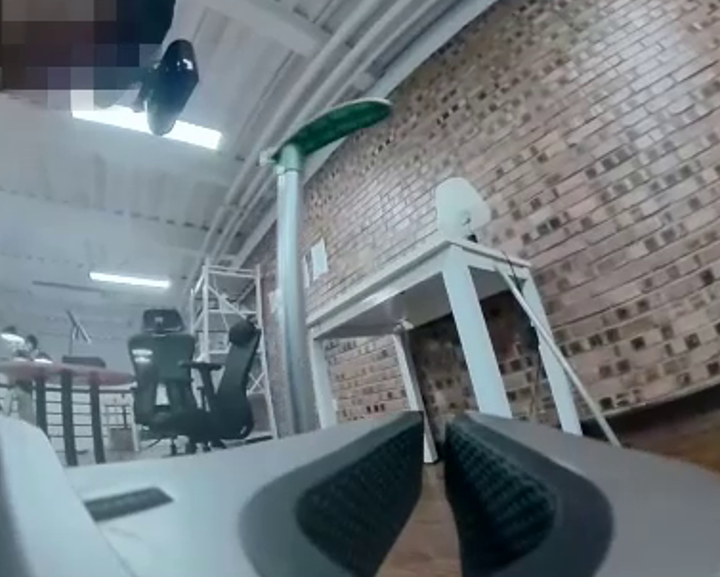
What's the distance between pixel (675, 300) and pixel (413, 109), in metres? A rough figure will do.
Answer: 1.7
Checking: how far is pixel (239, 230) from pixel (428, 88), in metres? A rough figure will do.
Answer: 3.0
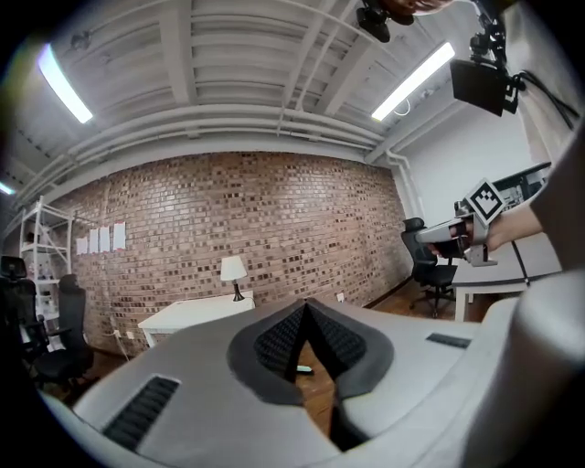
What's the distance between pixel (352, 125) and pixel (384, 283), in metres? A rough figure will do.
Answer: 2.3
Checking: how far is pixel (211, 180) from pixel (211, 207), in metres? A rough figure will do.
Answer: 0.3
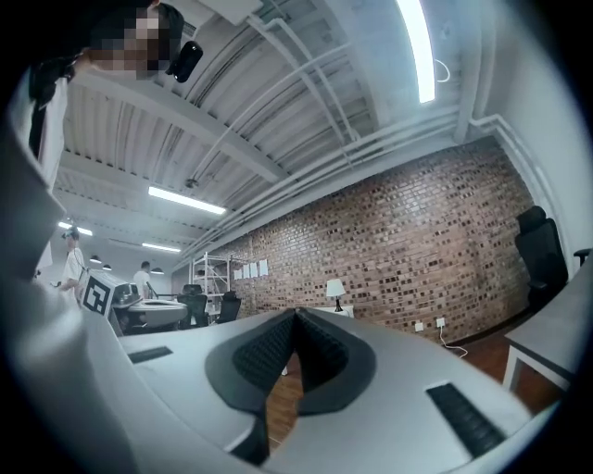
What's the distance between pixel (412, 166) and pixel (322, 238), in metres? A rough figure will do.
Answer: 1.5
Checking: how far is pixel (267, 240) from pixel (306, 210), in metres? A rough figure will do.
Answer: 0.9
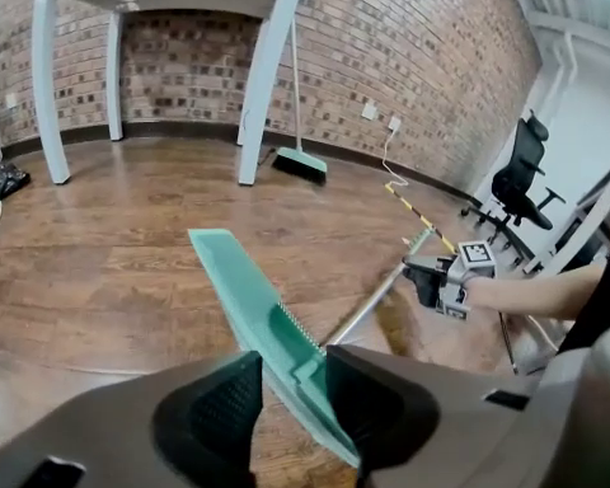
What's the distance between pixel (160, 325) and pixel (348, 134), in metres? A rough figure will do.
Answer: 1.4
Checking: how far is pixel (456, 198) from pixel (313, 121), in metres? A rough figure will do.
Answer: 1.9
